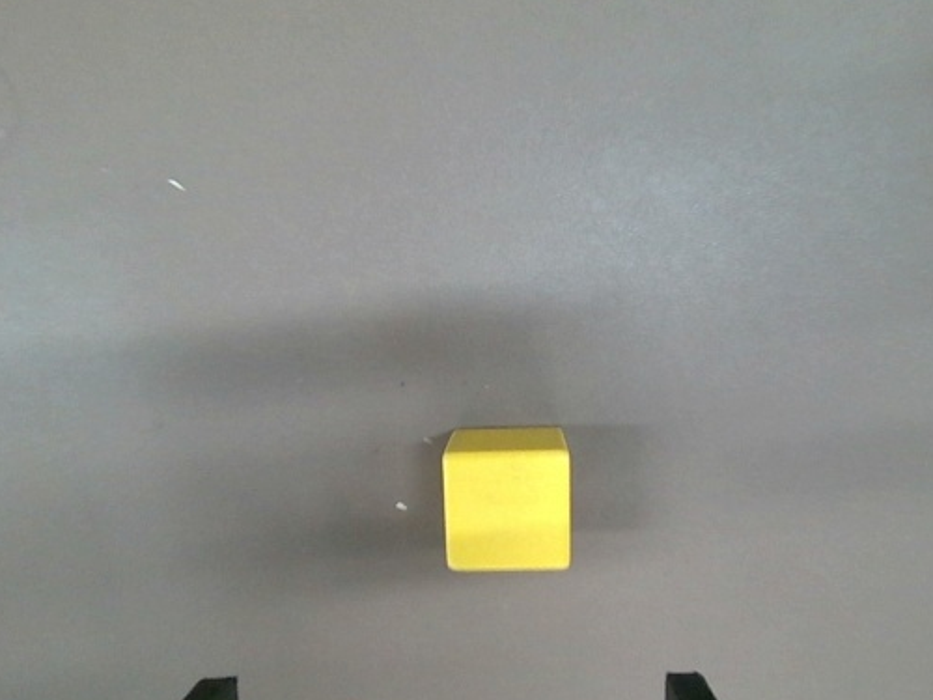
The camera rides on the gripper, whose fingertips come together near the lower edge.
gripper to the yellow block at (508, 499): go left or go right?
right
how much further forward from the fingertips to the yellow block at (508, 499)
0.124 m
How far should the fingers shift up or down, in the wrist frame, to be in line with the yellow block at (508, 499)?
up: 0.016 m
